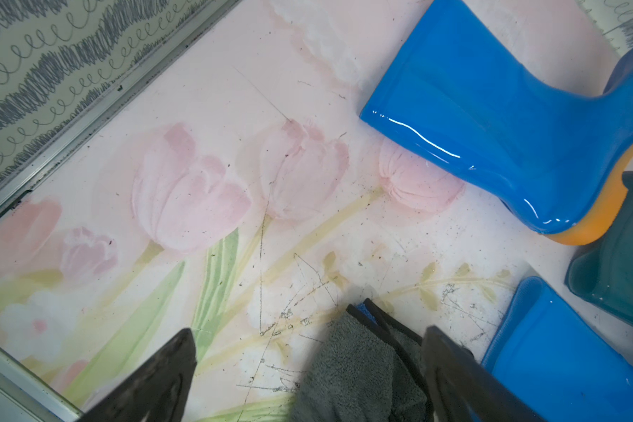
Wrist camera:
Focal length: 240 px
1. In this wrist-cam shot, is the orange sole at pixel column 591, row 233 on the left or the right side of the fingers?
right
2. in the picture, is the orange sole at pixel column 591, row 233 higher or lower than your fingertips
higher
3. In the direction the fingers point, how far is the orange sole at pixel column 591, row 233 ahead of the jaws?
14.2 centimetres
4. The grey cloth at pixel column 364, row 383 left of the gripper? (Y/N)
N
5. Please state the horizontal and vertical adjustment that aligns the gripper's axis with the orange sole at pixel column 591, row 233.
right: 28.7 centimetres, down: 4.4 centimetres
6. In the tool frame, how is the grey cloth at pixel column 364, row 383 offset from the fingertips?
right: 5.1 centimetres, down: 14.7 centimetres, forward: 6.4 centimetres
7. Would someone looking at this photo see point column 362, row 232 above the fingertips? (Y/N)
Y
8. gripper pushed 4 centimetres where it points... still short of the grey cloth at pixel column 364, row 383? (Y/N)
Y
